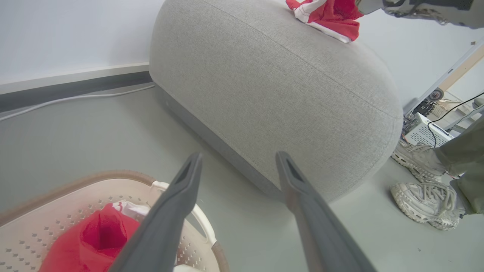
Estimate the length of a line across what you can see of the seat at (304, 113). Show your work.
Physical size ~ 54.4 cm
Opposite edges: (152, 32), (388, 158)
Size in pixels = sqrt((388 - 152)**2 + (158 - 32)**2) = 268 px
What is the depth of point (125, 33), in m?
0.500
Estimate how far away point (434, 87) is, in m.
1.192
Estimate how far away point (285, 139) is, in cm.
32.8
